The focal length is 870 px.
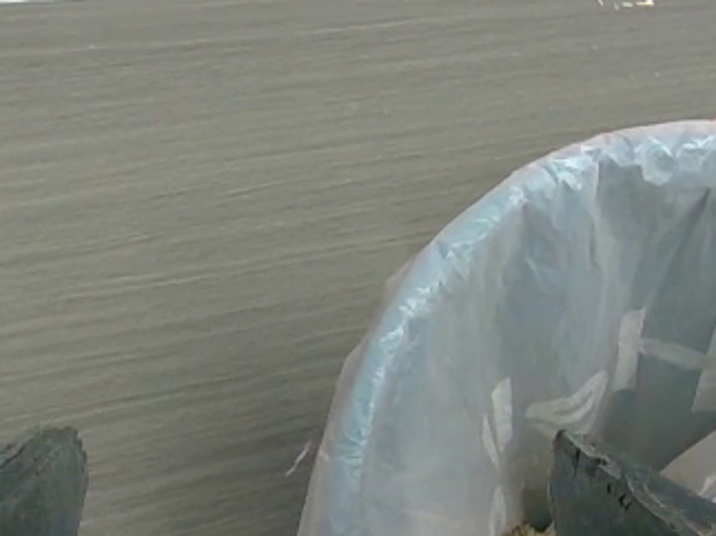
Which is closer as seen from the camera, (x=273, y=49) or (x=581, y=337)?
(x=581, y=337)

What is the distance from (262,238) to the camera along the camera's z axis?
515 mm

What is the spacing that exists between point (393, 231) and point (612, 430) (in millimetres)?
235

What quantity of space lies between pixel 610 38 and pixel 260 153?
30.0cm

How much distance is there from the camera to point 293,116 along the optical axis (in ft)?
1.856

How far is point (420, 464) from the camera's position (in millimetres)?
211

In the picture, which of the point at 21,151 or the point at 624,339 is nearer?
the point at 624,339

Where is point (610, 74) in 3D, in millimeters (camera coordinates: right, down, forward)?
(185, -141, 655)

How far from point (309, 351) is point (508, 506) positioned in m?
0.167

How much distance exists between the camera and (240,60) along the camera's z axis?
579mm

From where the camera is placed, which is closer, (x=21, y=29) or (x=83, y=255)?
(x=83, y=255)

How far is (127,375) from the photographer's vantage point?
1.487 feet

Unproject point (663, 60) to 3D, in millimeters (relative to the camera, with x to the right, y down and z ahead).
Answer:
(230, -155, 676)

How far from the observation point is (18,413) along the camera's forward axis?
0.429 meters

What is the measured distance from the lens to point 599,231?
232mm

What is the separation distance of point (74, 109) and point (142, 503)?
246 millimetres

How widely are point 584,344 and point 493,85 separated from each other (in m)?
0.376

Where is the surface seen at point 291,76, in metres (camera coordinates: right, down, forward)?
(-0.044, -0.125, 0.583)

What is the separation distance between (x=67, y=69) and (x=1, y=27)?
5.0 cm

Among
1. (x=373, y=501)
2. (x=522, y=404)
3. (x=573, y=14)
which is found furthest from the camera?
(x=573, y=14)

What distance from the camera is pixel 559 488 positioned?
0.140 meters

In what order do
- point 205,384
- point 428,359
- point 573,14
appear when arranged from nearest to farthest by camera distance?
1. point 428,359
2. point 205,384
3. point 573,14

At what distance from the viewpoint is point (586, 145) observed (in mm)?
213
